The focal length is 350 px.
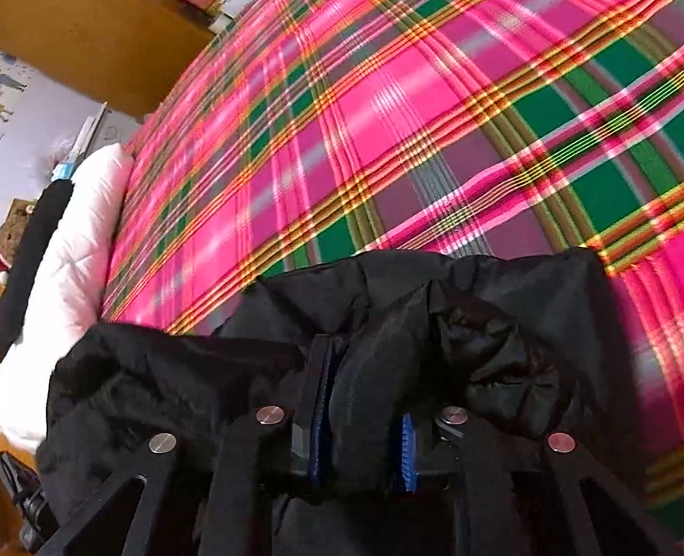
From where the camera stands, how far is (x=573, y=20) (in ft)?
0.570

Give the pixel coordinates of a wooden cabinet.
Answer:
(86, 17)

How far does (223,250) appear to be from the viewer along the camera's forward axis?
0.405m

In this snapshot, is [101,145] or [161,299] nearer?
[161,299]

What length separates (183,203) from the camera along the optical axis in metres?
0.544

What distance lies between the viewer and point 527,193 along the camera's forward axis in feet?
0.631

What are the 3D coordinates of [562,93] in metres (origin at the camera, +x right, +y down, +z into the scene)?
(0.150, -0.125, 0.181)

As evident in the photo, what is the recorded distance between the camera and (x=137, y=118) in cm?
147.3

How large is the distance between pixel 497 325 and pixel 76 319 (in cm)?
91.9

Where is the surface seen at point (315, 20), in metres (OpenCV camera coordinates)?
(-0.046, -0.393, 0.434)

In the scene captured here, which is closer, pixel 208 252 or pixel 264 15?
pixel 208 252

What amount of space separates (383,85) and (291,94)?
0.159 meters

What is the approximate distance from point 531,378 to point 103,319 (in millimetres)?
945

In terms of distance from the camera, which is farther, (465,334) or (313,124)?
(313,124)

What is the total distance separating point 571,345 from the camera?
0.454 ft

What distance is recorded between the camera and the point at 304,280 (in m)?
0.229

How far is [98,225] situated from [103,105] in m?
0.959

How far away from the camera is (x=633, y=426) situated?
0.390 ft
